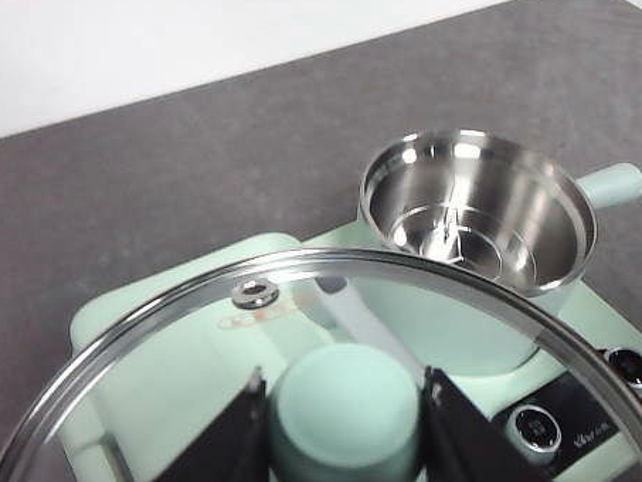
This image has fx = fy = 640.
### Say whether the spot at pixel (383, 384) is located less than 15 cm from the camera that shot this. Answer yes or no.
Yes

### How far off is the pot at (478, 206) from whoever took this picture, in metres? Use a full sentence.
The distance between the lens and the pot at (478, 206) is 0.492 m.

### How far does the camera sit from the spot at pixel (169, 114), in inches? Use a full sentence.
From the lens, the spot at pixel (169, 114) is about 27.9 in away.

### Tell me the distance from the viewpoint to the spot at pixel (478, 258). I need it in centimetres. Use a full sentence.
The camera sees the spot at pixel (478, 258) at a depth of 47.7 cm.

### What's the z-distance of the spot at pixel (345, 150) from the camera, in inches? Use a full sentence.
The camera sees the spot at pixel (345, 150) at a depth of 26.9 in.

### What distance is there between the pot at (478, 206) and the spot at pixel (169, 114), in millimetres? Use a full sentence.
The segment joining the pot at (478, 206) and the spot at pixel (169, 114) has a length of 376 mm.

